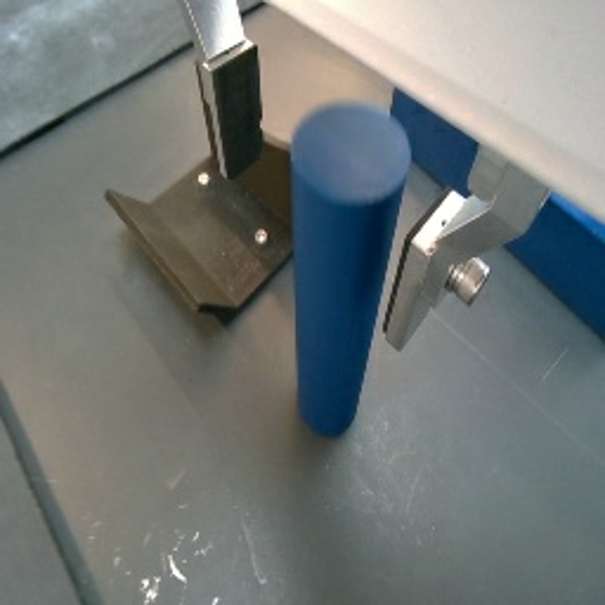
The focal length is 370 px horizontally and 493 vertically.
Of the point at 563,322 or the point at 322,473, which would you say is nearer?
the point at 322,473

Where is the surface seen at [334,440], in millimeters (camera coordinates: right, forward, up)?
(24, 232, -65)

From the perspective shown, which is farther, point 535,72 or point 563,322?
point 563,322

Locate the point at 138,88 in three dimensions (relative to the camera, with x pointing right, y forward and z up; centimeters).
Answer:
(-17.6, 40.9, 18.0)

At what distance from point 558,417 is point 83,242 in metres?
0.37

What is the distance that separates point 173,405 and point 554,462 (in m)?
0.24

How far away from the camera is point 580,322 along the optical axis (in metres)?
0.27

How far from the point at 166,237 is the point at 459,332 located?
8.87 inches

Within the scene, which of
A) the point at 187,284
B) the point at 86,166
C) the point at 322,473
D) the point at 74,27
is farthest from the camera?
the point at 74,27

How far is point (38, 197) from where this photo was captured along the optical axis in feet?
1.10

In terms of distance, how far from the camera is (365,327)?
0.16m

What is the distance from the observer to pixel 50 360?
26.1 centimetres

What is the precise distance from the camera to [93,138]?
0.37 metres

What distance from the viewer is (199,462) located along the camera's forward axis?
0.746 ft

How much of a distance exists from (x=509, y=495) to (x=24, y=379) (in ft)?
1.05

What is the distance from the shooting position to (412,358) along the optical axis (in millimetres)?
256

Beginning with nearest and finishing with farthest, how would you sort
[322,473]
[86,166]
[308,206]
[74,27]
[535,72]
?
[535,72] < [308,206] < [322,473] < [86,166] < [74,27]

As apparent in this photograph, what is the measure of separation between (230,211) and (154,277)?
74mm

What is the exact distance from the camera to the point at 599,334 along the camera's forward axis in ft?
0.85

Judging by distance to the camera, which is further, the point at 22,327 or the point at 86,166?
the point at 86,166

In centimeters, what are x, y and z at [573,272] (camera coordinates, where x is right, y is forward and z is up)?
(19.6, 25.8, 1.6)

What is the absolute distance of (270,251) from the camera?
29.2 cm

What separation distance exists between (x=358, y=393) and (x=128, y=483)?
0.474 ft
